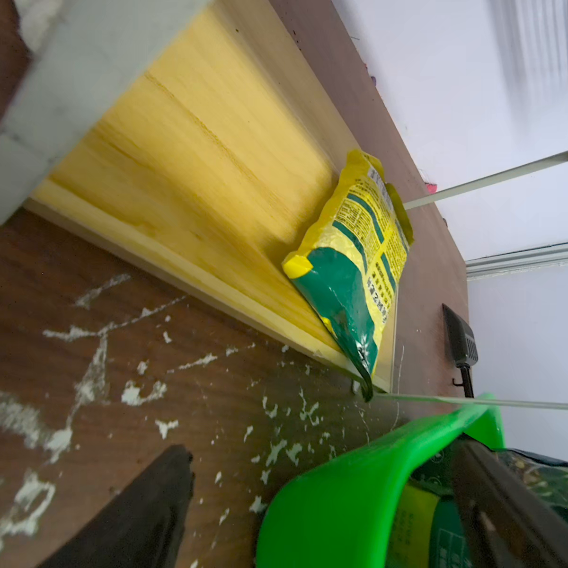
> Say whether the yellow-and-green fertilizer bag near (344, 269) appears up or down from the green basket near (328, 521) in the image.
up
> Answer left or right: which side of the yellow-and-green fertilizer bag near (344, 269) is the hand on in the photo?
left
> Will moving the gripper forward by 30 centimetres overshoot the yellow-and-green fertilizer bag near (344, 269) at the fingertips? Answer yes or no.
yes
